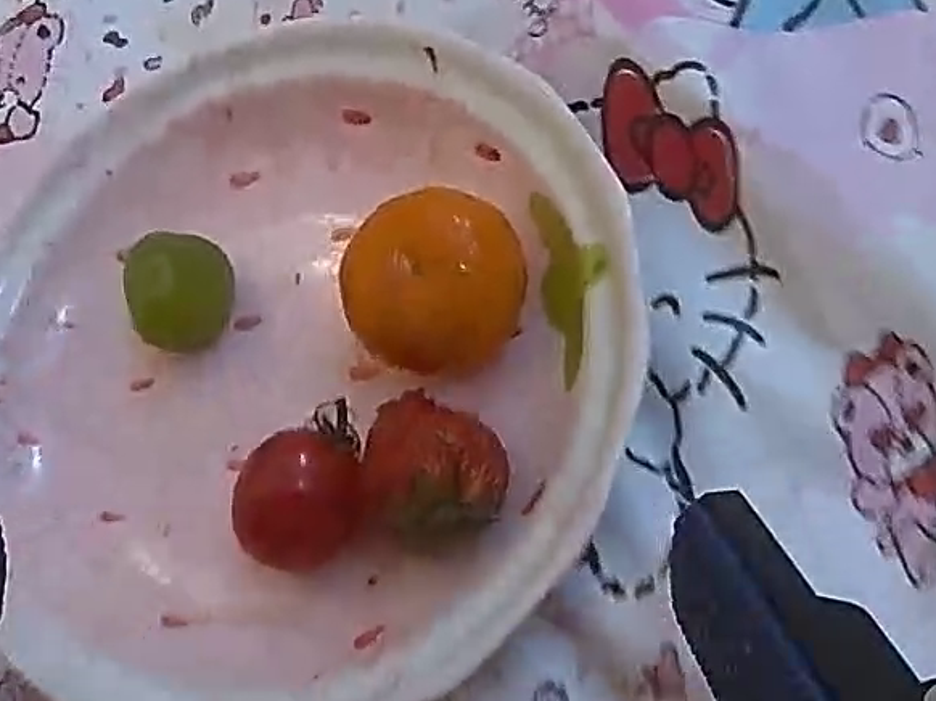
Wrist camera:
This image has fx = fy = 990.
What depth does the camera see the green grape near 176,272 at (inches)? Looks like 10.3 inches.
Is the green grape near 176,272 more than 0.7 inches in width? yes
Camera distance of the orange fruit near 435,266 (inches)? 8.7 inches.
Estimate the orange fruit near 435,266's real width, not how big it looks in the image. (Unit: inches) Approximately 1.7 inches.
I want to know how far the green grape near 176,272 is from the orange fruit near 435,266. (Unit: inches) Straight line: 3.0 inches.
